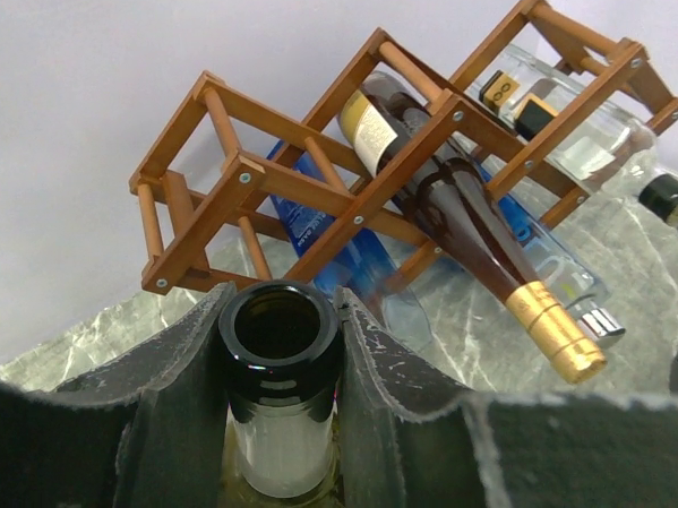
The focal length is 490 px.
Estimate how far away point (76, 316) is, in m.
0.53
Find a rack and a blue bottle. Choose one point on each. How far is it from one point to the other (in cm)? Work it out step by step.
Rack: pixel (257, 177), depth ≈ 31.9 cm
Blue bottle: pixel (360, 269), depth ≈ 42.6 cm
Difference across the image ≈ 10.3 cm
Depth difference = 42.6 − 31.9 = 10.7 cm
Total distance = √(difference across the image² + depth difference²) = √(10.3² + 10.7²) = 14.9 cm
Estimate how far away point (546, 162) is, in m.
0.43
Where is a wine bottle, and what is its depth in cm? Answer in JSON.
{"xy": [444, 199], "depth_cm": 37.5}
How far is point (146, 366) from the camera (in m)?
0.09
